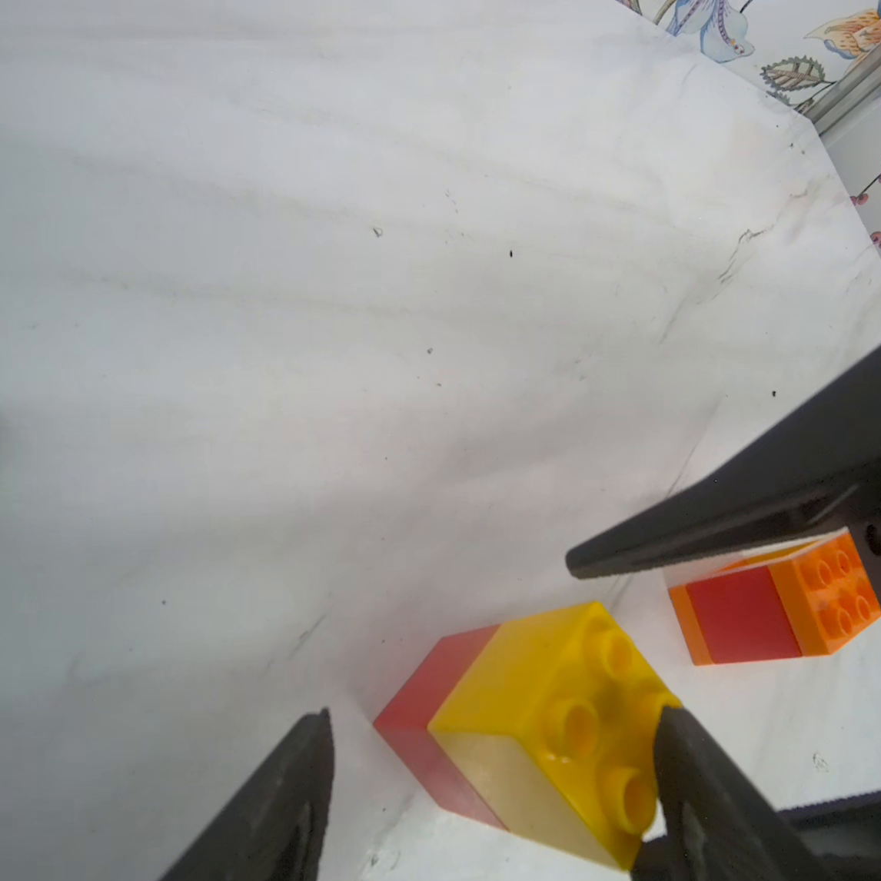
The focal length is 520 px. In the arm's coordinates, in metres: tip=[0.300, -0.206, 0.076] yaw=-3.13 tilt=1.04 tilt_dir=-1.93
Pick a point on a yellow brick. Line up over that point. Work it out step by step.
Yellow brick: at (542, 725)
Where the gripper would land: (498, 742)
Offset right in the picture: about 0.004 m
Offset up in the picture: about 0.003 m
Picture right, in the arm's axes = (cos(yaw), sin(yaw)) = (cos(-3.13), sin(-3.13)) = (-1.000, -0.012)
Picture up, in the arm's axes = (-sin(yaw), cos(yaw)) = (0.012, -1.000)
Move = offset right * picture right + offset up * picture up = 0.004 * (-1.000, -0.012) + 0.003 * (0.012, -1.000) = (-0.004, -0.003) m
New position = tip + move = (0.300, -0.206) + (-0.004, -0.003) = (0.296, -0.209) m
Distance to move = sqrt((-0.004)^2 + (-0.003)^2) = 0.005 m
Already lined up (within 0.02 m)? 0.005 < 0.02, so yes
